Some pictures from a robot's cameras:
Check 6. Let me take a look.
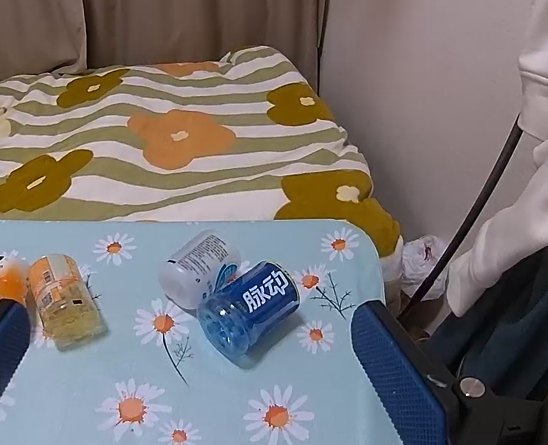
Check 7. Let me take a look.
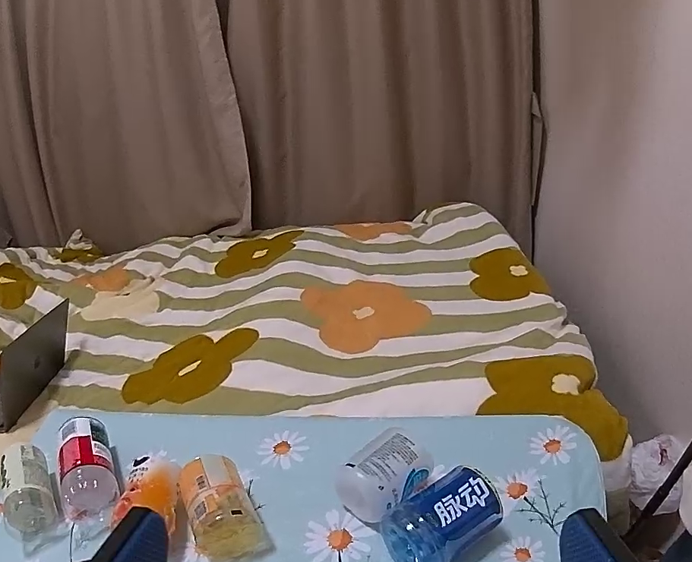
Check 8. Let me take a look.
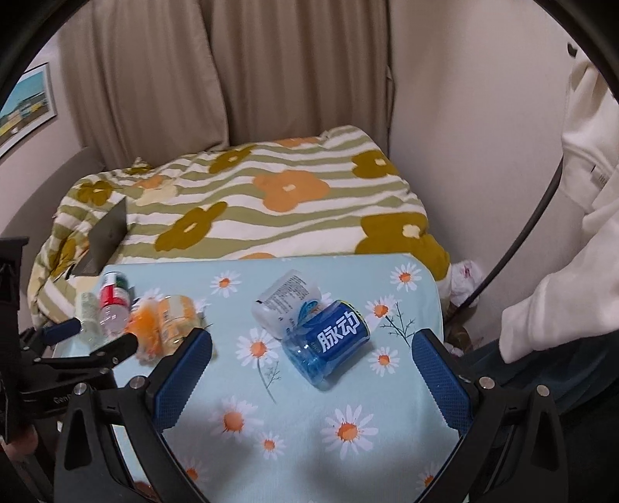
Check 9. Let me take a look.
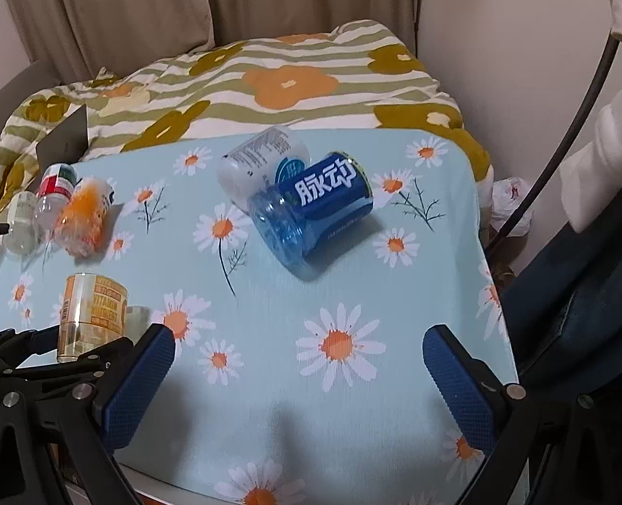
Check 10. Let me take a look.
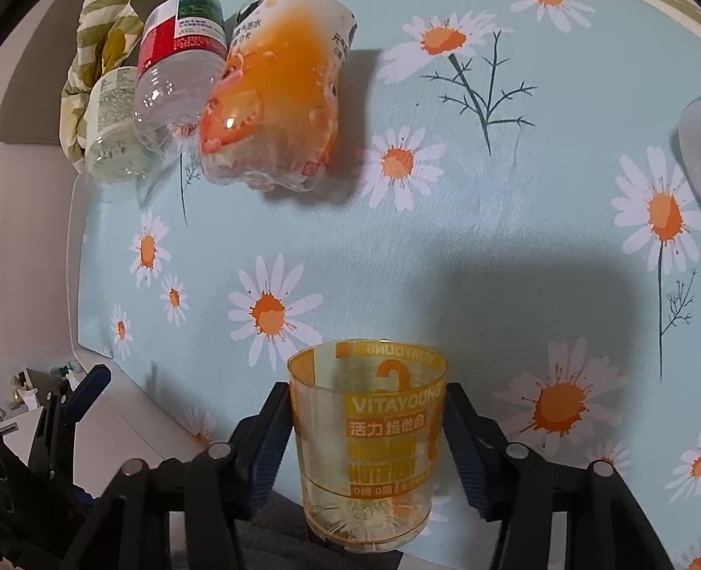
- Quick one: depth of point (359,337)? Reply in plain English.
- It's 14.4 centimeters away.
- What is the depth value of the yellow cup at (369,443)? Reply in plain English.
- Somewhere near 8.7 centimeters.
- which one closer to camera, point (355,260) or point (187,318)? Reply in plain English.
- Point (355,260) is nearer the lens.
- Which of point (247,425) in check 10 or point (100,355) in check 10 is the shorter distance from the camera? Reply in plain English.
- Should be point (247,425) in check 10.
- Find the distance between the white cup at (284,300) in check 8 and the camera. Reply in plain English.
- Around 27.7 centimeters.
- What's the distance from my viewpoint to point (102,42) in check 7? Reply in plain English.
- 135.3 centimeters from the camera.
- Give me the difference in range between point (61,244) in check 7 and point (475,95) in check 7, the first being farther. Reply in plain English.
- My estimate is 23.6 centimeters.
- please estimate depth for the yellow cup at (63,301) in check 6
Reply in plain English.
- 32.0 centimeters.
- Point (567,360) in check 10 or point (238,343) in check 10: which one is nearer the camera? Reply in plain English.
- Point (567,360) in check 10 sits closer.
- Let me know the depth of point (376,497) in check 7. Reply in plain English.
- The depth is 35.1 centimeters.
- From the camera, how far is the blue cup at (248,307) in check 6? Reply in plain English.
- The depth is 34.7 centimeters.
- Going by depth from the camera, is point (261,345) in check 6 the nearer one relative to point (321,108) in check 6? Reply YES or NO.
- YES
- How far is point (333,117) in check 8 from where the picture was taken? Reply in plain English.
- Estimated at 130.6 centimeters.
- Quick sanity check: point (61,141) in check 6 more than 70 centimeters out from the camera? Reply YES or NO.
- YES
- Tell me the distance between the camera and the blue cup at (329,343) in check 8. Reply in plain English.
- Looks like 23.7 centimeters.
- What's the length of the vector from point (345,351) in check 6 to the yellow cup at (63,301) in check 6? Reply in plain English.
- About 29.0 centimeters, straight-line.
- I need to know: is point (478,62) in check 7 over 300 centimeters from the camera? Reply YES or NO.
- NO
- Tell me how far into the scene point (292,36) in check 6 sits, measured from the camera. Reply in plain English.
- 149.1 centimeters from the camera.
